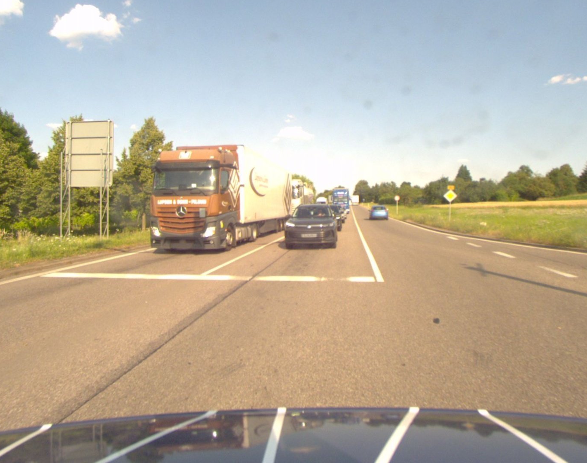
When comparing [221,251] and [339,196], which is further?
[339,196]

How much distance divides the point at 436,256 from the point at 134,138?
91.3 feet

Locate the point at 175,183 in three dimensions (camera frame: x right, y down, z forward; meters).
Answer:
(-4.31, -1.77, 13.95)

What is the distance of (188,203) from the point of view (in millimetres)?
12472

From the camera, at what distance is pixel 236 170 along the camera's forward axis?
1438cm

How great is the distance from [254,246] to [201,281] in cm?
732

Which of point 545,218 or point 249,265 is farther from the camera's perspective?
point 545,218

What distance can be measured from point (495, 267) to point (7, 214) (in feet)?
98.4

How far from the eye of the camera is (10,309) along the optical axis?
6.69 meters

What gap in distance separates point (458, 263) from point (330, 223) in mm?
4632

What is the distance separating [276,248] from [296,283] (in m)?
7.08

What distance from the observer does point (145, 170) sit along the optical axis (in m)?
30.1

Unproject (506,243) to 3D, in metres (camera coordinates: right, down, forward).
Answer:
(8.10, 0.41, 15.30)

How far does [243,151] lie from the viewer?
49.7ft

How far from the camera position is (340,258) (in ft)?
40.2

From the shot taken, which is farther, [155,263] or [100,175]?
[100,175]

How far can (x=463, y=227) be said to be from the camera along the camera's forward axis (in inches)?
798

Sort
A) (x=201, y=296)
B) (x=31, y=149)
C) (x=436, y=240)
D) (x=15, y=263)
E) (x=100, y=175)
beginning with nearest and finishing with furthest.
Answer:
(x=201, y=296) < (x=15, y=263) < (x=100, y=175) < (x=436, y=240) < (x=31, y=149)

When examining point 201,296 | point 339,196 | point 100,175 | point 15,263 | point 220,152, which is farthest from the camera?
point 339,196

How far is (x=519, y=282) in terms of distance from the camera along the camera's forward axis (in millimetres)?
8282

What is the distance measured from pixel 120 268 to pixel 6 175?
23656mm

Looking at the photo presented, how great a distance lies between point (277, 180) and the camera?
2325 centimetres

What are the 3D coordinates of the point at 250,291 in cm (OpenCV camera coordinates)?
(-87, 117, 773)
